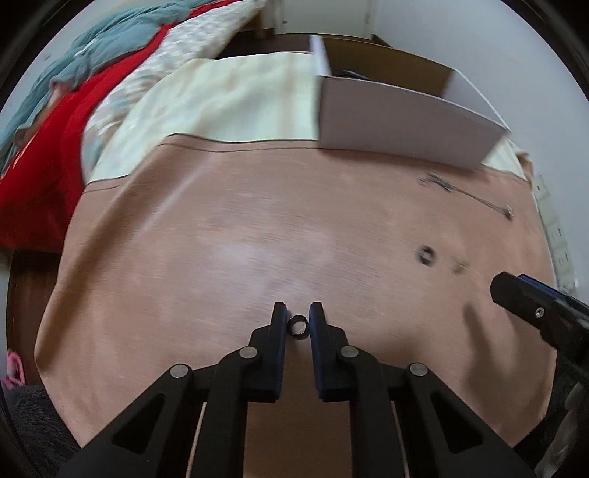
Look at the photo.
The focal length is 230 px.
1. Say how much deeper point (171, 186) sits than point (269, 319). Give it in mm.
28 millimeters
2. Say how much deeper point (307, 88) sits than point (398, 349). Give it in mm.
88 millimeters
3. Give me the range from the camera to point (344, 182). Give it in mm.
166 millimeters
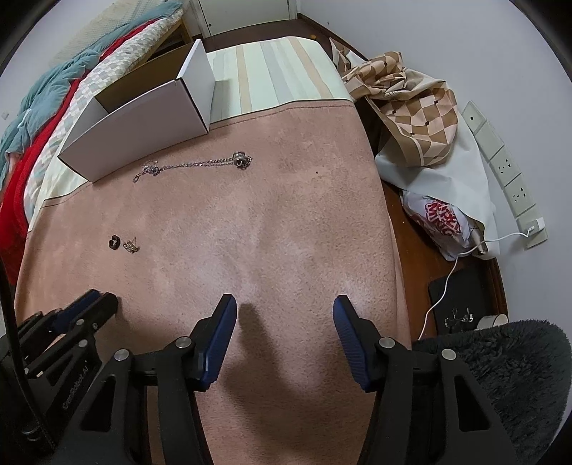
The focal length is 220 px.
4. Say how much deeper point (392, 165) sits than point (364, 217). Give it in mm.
403 millimeters
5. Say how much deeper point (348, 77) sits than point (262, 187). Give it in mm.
344 millimeters
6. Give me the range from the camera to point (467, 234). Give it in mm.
391 millimeters
